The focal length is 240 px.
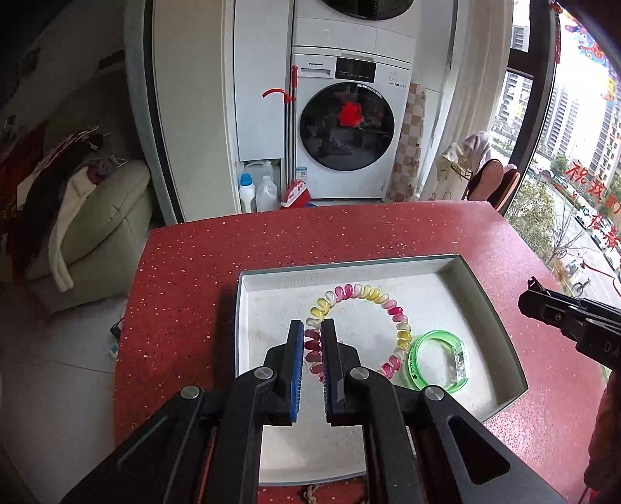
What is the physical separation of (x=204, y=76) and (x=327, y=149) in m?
0.719

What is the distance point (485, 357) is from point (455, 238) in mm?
228

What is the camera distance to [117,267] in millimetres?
657

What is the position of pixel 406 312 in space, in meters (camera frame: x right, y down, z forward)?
(0.110, 0.056, 0.264)

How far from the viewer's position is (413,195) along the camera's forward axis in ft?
4.765

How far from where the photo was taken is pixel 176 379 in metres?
0.198

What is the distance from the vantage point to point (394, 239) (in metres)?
0.359

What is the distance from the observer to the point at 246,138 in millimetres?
1052

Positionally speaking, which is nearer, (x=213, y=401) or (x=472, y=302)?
(x=213, y=401)

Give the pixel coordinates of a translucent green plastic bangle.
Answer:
(439, 359)

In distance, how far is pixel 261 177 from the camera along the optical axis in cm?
115.6

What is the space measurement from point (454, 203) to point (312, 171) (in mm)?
897

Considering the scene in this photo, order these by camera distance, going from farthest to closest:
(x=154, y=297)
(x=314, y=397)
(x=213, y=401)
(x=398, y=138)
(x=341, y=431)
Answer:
1. (x=398, y=138)
2. (x=154, y=297)
3. (x=314, y=397)
4. (x=341, y=431)
5. (x=213, y=401)

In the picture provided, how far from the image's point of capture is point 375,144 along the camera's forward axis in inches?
44.57

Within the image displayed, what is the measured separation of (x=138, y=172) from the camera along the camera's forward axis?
2.286 ft

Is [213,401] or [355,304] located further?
[355,304]

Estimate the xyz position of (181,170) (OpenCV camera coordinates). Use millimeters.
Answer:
(-531, -382, 805)

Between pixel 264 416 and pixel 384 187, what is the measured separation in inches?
57.43
